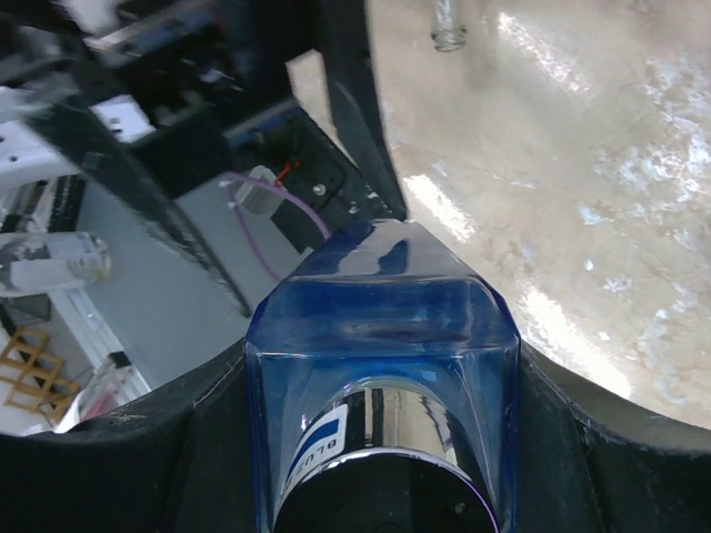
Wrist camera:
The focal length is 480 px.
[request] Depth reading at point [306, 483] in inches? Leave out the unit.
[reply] 3.7
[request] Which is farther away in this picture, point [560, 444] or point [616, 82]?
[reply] point [616, 82]
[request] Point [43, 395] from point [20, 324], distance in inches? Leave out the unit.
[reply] 15.7
